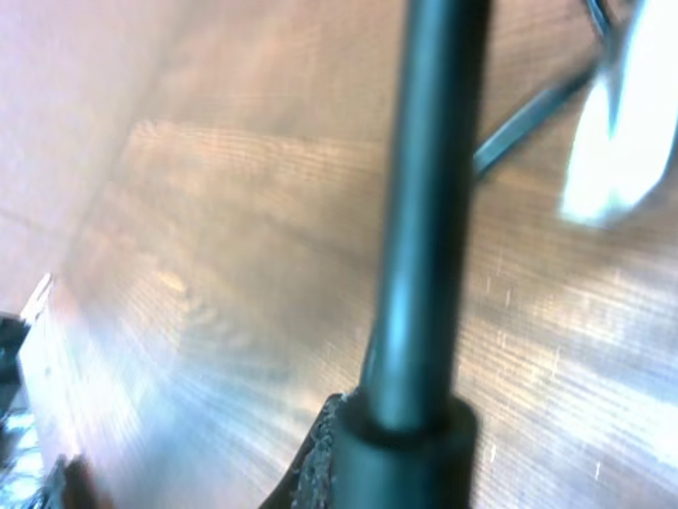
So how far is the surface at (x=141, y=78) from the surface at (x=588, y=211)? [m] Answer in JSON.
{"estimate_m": 0.804}
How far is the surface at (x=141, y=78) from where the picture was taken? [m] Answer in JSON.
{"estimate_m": 0.807}
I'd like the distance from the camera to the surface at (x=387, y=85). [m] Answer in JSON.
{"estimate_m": 0.344}
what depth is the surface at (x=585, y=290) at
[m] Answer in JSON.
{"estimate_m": 0.189}
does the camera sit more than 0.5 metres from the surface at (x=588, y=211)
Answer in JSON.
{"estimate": false}
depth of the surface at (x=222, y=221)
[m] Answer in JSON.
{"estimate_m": 0.451}
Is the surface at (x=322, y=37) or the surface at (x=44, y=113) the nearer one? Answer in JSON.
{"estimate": "surface at (x=322, y=37)"}
